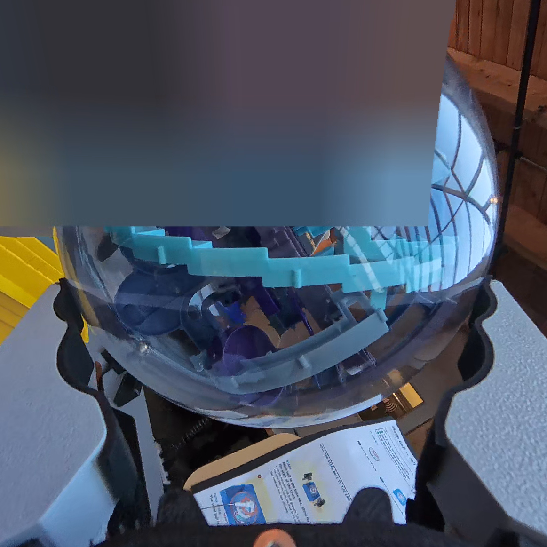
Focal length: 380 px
From the lens, the point at (x=418, y=394) is about 450.2 cm away.
From the lens, the printed sheet at (x=318, y=484) is about 61.9 cm away.
From the lens, the small steel ball at (x=144, y=348) is about 11.2 cm away.
From the lens, the maze ball at (x=268, y=328) is about 10.9 cm away.
From the lens, the point at (x=538, y=521) is about 5.5 cm away.
